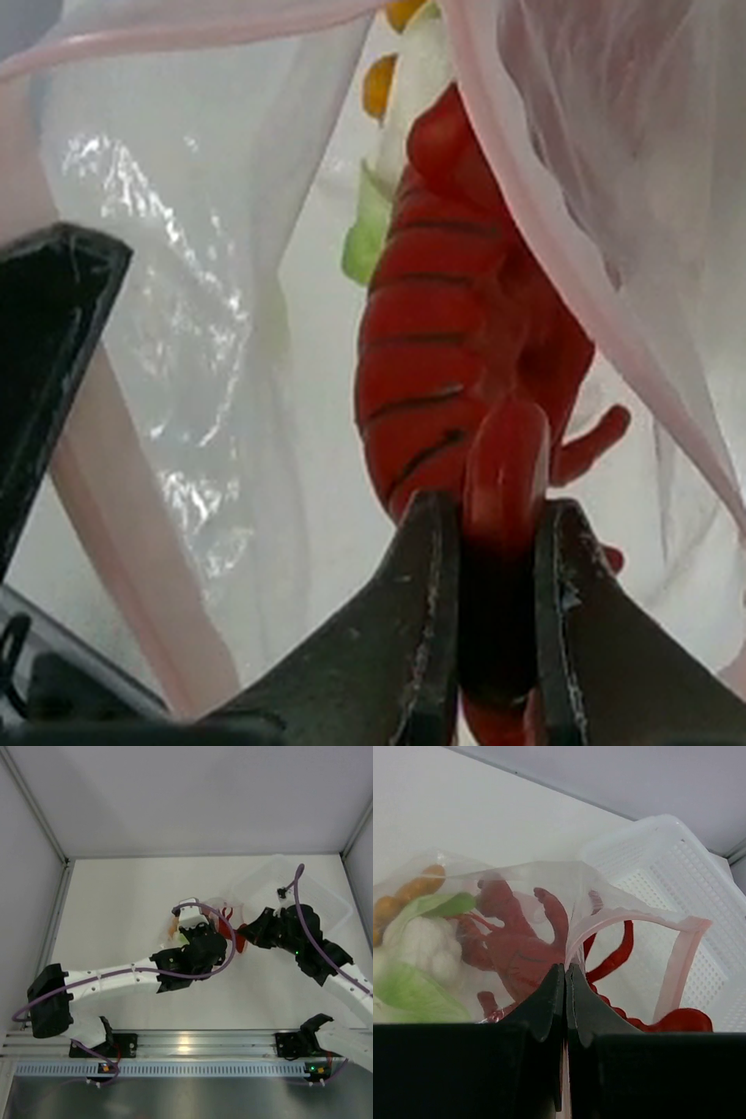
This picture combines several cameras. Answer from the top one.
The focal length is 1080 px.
If I'm looking through this camera, how far away is the surface at (525, 421)? 12.9 cm
what depth is the surface at (327, 503) at 50.6 cm
How far off is the surface at (67, 530) from whoever took this picture? 68.6 cm
Is the surface at (440, 720) more in the foreground than the surface at (1, 176)? Return a boolean. true
